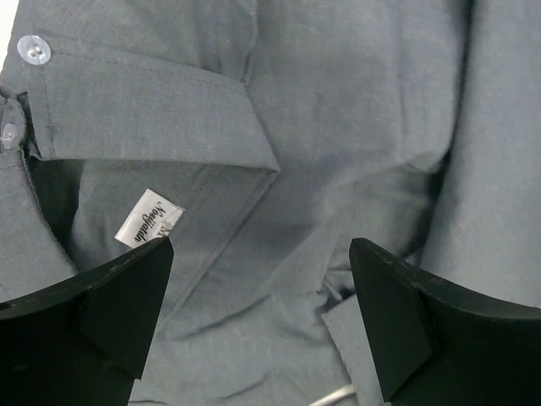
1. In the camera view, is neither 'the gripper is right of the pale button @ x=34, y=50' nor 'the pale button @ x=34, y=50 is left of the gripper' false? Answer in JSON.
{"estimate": "yes"}
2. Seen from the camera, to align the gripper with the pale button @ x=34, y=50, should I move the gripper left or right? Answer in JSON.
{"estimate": "left"}
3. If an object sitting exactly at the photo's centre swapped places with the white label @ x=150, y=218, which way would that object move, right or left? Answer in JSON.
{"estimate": "left"}
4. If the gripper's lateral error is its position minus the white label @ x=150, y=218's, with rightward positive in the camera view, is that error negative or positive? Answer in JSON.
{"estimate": "positive"}
